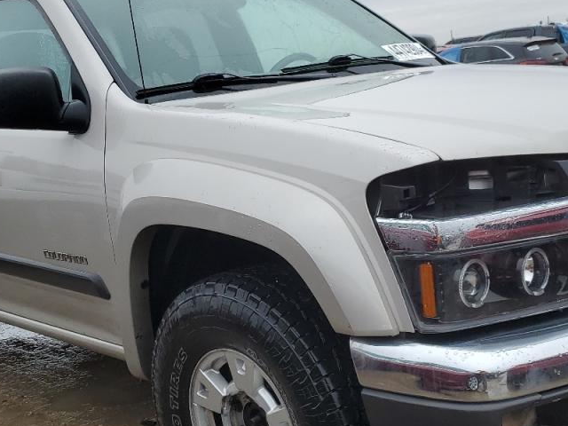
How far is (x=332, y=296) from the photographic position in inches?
84.8

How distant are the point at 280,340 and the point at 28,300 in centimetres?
151

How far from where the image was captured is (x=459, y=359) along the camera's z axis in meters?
2.03

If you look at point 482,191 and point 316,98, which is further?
point 316,98

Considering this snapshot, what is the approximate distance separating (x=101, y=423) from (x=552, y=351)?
2.35m

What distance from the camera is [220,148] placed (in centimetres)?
249

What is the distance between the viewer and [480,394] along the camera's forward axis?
201 cm

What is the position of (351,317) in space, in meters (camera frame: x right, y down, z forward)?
(0.16, 0.25, 2.13)

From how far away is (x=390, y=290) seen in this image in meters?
2.10

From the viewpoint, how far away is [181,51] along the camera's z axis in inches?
125

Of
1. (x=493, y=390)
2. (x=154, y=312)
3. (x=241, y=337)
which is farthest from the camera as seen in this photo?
(x=154, y=312)

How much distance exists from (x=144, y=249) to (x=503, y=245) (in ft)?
3.93

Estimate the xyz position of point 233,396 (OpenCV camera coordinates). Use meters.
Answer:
(-0.14, 0.53, 2.56)

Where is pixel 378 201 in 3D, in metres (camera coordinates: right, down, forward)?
(0.22, -0.03, 2.13)

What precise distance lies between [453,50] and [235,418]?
1936 cm

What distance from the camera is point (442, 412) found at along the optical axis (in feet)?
6.69

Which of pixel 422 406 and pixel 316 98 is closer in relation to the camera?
pixel 422 406

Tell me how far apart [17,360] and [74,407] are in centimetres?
96

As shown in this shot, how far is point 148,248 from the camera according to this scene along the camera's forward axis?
2.81 m

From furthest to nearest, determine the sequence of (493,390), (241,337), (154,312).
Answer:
(154,312), (241,337), (493,390)

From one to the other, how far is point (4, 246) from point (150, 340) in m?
0.83

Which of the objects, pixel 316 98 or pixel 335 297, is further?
pixel 316 98

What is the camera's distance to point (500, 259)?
2127mm
